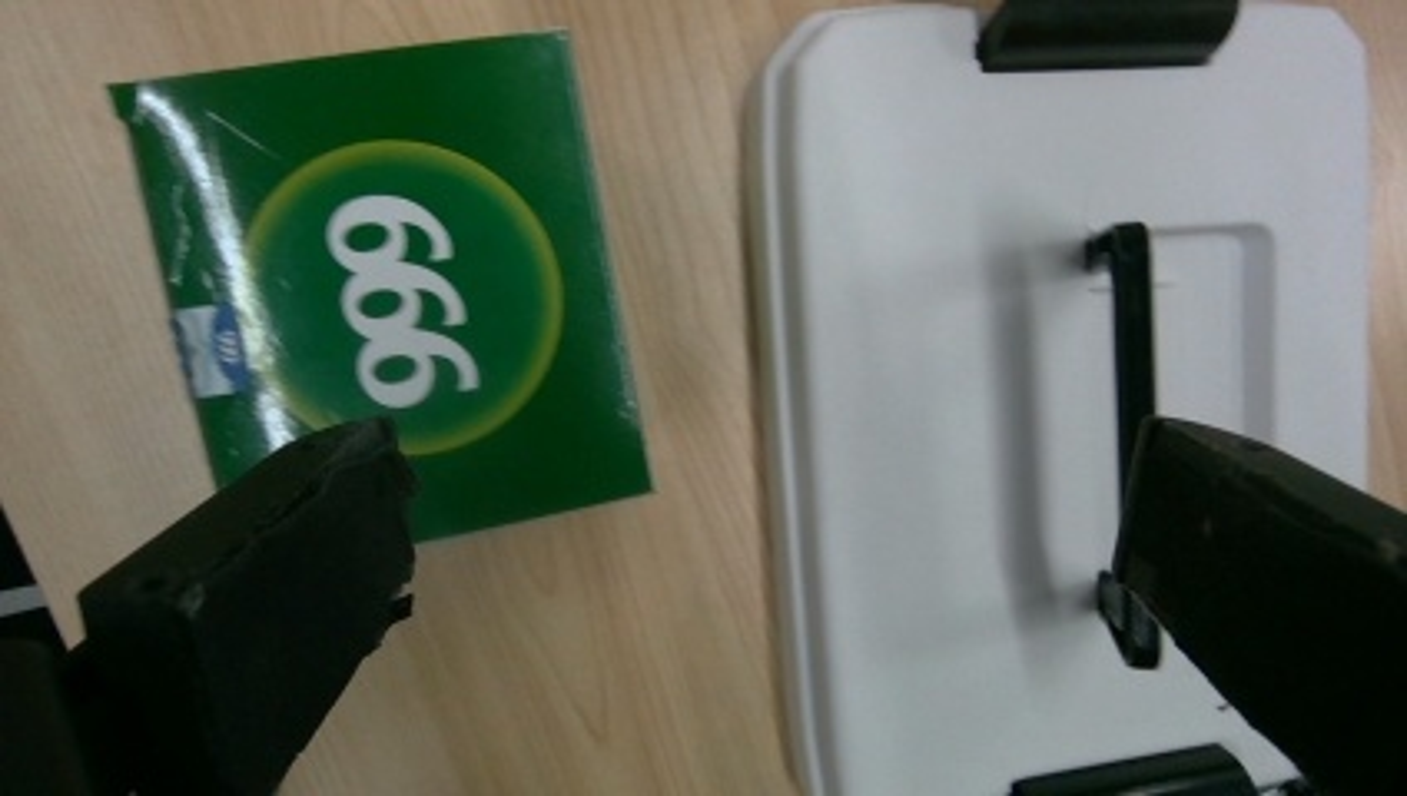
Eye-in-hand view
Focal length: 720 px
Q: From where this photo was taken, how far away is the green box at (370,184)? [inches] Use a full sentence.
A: Looking through the camera, the green box at (370,184) is about 4.8 inches away.
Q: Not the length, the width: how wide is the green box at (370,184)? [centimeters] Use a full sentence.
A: In reality, the green box at (370,184) is 7.3 centimeters wide.
